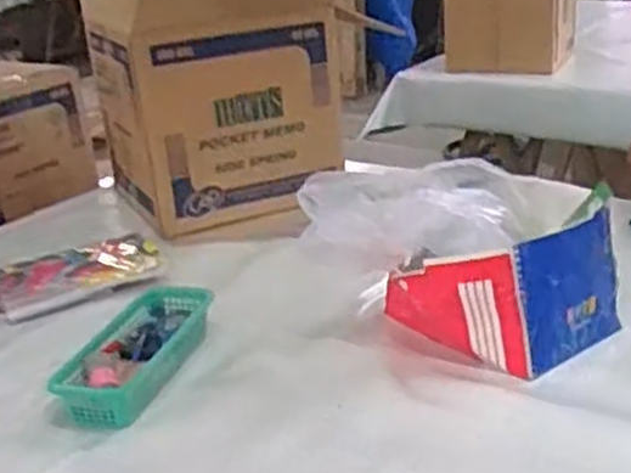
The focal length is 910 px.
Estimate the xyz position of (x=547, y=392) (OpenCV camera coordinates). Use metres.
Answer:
(0.218, 0.146, 0.836)

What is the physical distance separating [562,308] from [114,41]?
0.697 meters

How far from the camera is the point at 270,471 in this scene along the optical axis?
29.26 inches

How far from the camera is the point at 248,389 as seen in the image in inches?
33.74

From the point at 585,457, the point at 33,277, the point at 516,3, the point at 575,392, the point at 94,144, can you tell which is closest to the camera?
the point at 585,457

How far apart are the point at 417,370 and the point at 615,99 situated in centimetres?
121.5

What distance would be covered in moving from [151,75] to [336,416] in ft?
1.776

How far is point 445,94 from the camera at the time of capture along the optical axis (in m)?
2.056

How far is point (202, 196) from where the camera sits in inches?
48.09

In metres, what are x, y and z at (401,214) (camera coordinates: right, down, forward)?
(0.084, -0.021, 0.876)

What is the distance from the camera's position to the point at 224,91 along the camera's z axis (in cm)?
119.4

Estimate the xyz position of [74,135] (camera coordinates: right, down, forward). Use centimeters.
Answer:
(-39.5, -16.5, 151.6)

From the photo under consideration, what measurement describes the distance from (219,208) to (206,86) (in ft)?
0.537

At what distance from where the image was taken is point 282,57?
1204 mm

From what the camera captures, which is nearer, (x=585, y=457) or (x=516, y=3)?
(x=585, y=457)

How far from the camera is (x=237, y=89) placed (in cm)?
119.4

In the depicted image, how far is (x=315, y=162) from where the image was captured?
4.128 ft

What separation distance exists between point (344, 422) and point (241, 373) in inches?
5.12

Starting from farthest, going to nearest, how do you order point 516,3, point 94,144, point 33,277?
point 516,3, point 94,144, point 33,277

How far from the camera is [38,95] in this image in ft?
4.721

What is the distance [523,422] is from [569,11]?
4.550 feet

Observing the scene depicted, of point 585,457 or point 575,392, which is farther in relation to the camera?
point 575,392
